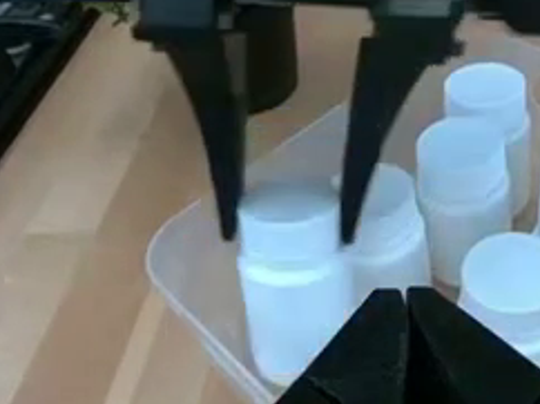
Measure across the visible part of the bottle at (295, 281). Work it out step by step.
Actual size ≈ 3.9 cm
Edges: (241, 289), (351, 273)
Apparent size = √((351 − 241)² + (289 − 273)²) = 111 px
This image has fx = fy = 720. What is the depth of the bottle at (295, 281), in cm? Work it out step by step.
Depth = focal length × actual size / apparent size = 720 × 3.9 / 111 = 25.3 cm
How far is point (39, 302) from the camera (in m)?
0.374
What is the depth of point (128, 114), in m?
0.489
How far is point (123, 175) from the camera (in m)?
0.441
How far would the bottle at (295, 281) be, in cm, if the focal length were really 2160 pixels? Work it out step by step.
Depth = focal length × actual size / apparent size = 2160 × 3.9 / 111 = 75.9 cm
